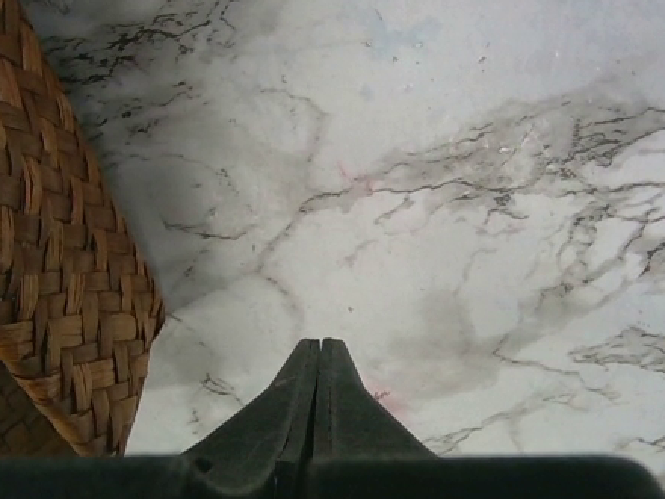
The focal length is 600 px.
Measured from the camera, point (88, 437) is 15.5 cm away.
Between point (584, 286) and point (27, 186), the one closer to the camera is point (27, 186).
A string stretched from point (183, 130) to point (464, 213) would measure 10.2 cm.
The image puts point (464, 213) at a depth of 21.3 cm.
Seen from the camera, point (153, 300) lies at a depth of 21.2 cm.
Ranking point (37, 389) and point (183, 130) by depth, the farther comes out as point (183, 130).
